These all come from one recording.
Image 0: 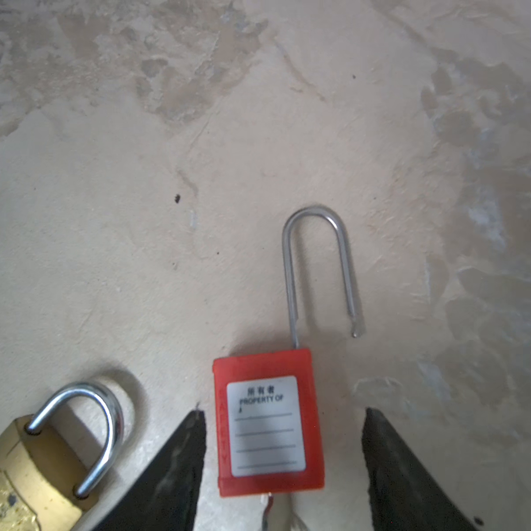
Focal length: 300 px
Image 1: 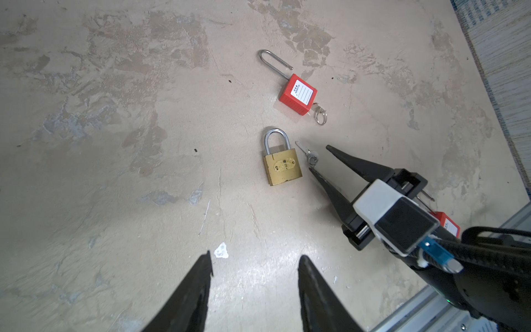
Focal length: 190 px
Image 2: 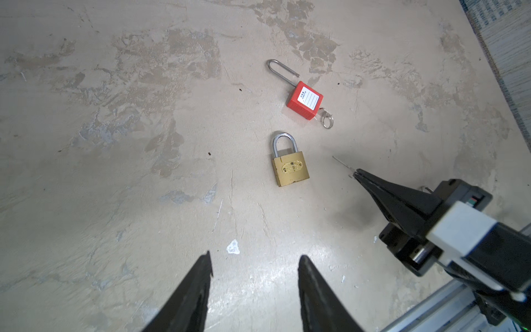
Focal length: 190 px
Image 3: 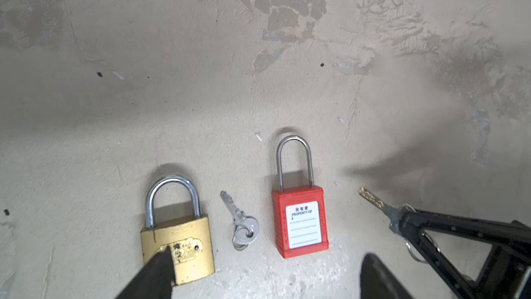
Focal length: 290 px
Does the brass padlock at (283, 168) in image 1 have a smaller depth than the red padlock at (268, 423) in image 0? no
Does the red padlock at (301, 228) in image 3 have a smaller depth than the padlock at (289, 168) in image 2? yes
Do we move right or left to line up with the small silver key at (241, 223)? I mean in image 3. left
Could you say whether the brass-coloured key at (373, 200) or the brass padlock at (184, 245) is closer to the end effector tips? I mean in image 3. brass padlock
